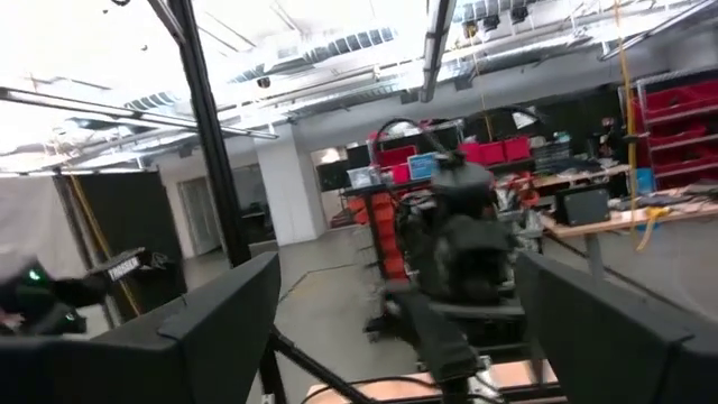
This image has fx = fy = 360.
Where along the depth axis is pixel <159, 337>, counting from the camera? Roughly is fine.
6 cm
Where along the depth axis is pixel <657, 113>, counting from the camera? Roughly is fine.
535 cm
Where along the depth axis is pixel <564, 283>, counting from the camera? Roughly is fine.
8 cm
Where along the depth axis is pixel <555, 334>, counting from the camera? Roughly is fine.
9 cm
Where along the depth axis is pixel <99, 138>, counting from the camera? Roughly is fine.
490 cm
